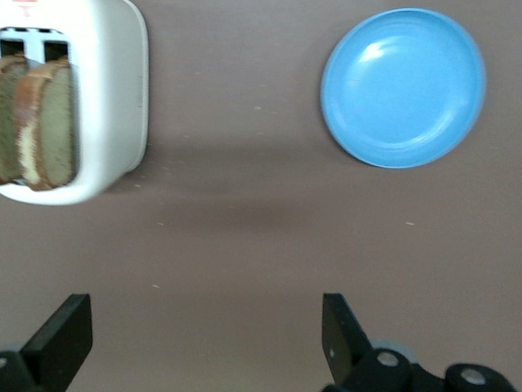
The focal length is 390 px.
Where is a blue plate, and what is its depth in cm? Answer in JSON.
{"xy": [404, 88], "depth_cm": 50.4}
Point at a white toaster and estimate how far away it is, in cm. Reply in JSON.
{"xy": [113, 58], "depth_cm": 38.5}
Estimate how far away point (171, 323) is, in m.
0.60
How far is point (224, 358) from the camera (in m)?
0.61
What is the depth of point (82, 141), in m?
0.38
